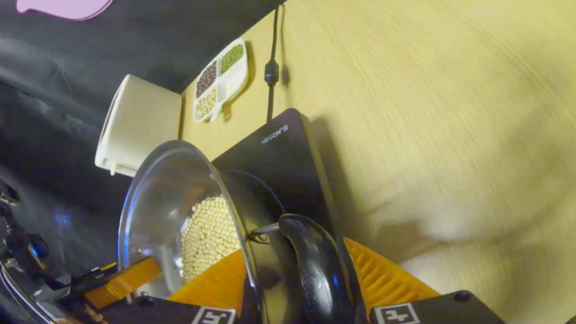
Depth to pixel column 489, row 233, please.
Depth: 0.138 m.
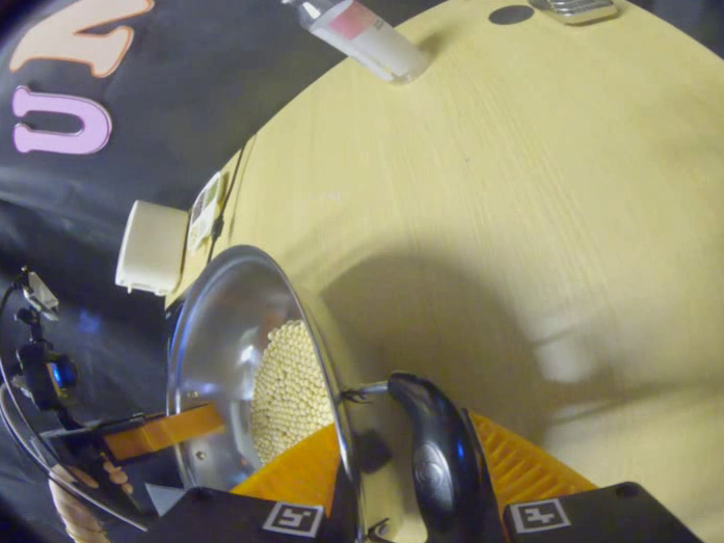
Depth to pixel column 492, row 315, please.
Depth: 0.197 m.
